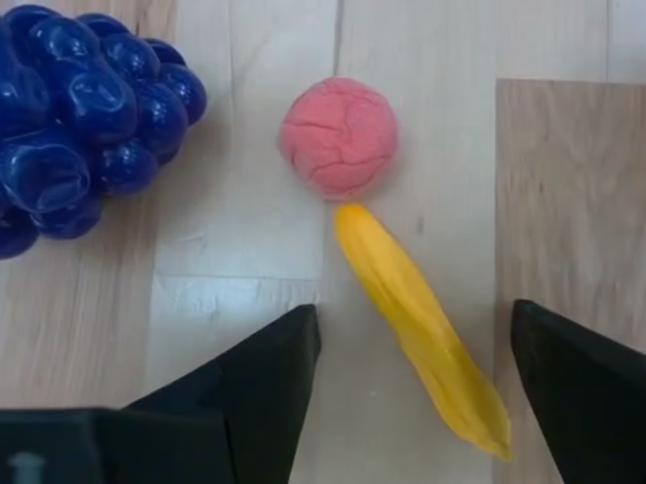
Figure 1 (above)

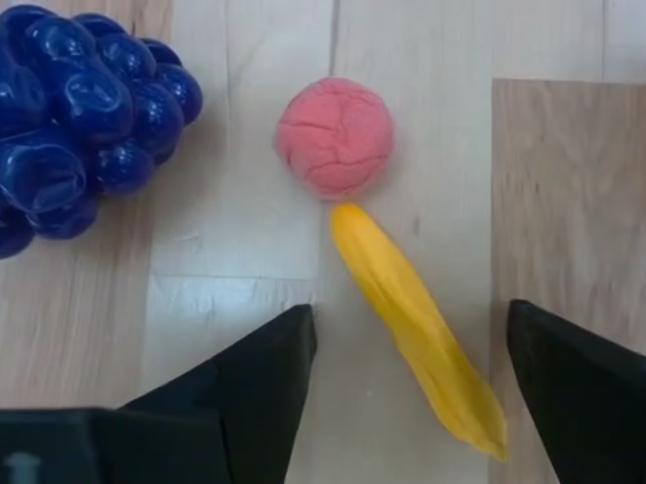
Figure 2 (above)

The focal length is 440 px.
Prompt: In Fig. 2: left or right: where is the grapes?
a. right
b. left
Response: b

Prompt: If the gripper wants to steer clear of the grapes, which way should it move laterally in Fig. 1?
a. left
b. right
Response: b

